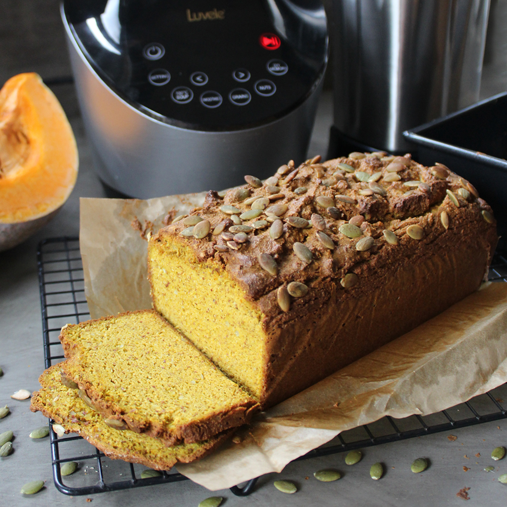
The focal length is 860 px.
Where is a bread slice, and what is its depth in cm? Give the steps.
Location: (110, 436)
Edge pixels: (33, 395), (191, 461)
Apparent span = √((191 - 33)² + (461 - 395)²) = 171 px
Physical span ≈ 8.8 cm
Depth = focal length × physical span / apparent span = 860 × 8.8 / 171 = 44.3 cm
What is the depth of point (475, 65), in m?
0.64
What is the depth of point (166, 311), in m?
0.53
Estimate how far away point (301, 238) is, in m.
0.48
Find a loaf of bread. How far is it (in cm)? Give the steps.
Location: (320, 267)
Edge pixels: (161, 312), (492, 216)
Apparent span = √((492 - 161)² + (312 - 216)²) = 345 px
Physical span ≈ 20.0 cm
Depth = focal length × physical span / apparent span = 860 × 20.0 / 345 = 49.9 cm
